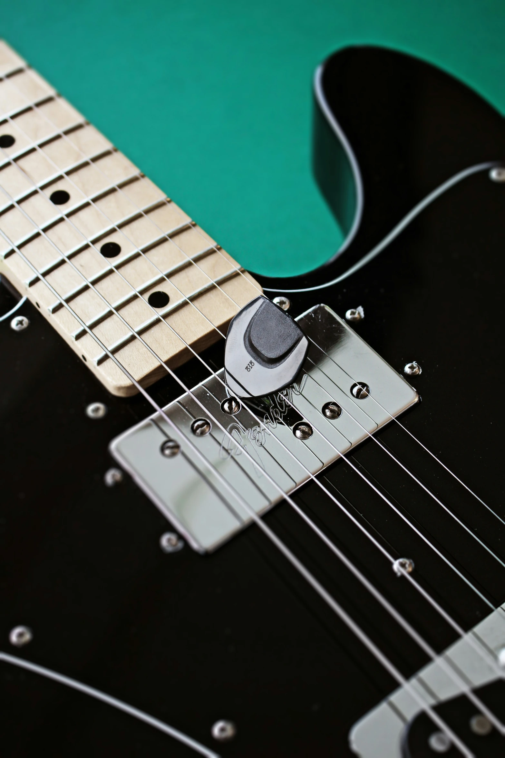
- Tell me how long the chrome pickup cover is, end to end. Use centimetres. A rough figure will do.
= 7
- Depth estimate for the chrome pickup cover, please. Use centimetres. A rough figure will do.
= 29
